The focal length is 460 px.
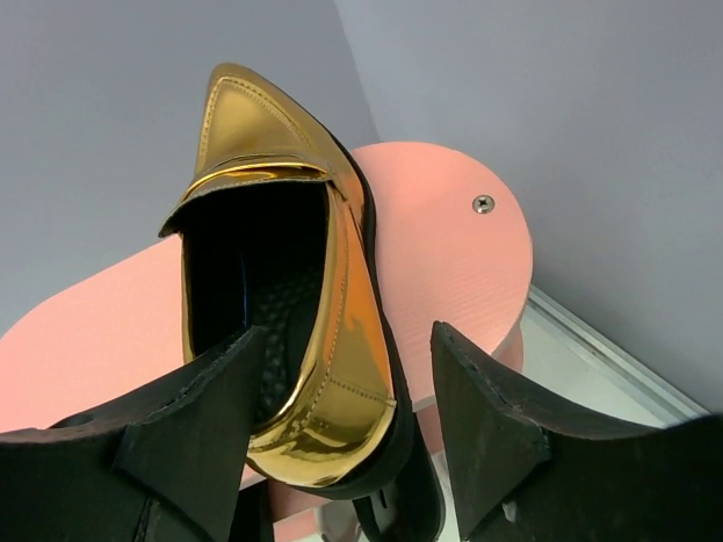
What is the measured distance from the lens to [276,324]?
8.96 inches

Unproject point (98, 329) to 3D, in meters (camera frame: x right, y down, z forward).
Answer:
(-0.185, 0.041, 0.319)

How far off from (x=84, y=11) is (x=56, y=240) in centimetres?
23.6

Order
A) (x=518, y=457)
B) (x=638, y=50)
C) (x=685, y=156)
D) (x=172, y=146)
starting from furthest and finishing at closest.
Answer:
(x=172, y=146) > (x=685, y=156) > (x=638, y=50) > (x=518, y=457)

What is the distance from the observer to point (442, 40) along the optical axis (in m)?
0.447

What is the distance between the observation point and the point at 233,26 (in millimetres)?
496

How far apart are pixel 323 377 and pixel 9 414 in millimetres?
268

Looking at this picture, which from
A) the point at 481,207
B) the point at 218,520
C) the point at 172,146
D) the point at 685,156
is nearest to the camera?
the point at 218,520

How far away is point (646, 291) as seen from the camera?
46.7 cm

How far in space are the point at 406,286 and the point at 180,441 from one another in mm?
194

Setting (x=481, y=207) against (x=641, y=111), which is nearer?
(x=481, y=207)

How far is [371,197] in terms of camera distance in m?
0.297

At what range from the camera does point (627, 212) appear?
41.2 centimetres

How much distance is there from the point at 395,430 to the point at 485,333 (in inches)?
3.02

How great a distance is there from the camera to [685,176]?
33.9 cm

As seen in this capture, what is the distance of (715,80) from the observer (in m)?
0.279

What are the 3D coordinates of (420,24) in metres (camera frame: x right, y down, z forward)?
(0.059, -0.246, 0.459)

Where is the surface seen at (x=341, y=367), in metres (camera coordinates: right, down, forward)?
(-0.007, 0.034, 0.163)

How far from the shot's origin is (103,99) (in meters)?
0.453

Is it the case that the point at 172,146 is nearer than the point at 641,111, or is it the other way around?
the point at 641,111

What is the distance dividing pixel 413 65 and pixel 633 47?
26.0cm

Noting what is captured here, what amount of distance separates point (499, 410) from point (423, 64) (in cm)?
49.4

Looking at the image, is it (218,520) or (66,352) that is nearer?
(218,520)
